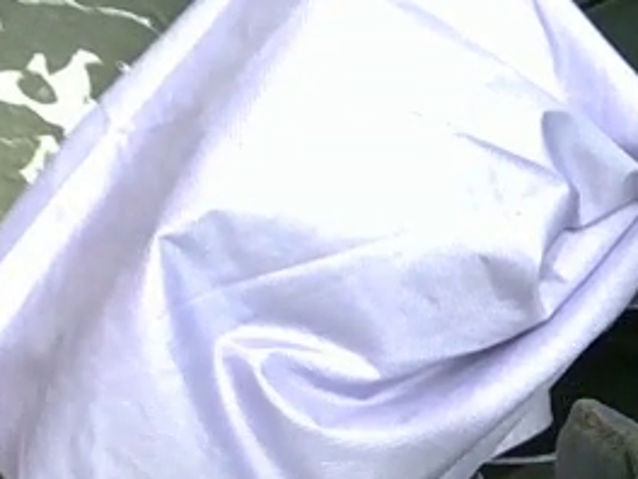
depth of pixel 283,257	0.161m.
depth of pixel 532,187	0.170m.
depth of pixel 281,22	0.176m.
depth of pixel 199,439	0.154m.
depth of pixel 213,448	0.154m.
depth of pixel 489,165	0.169m.
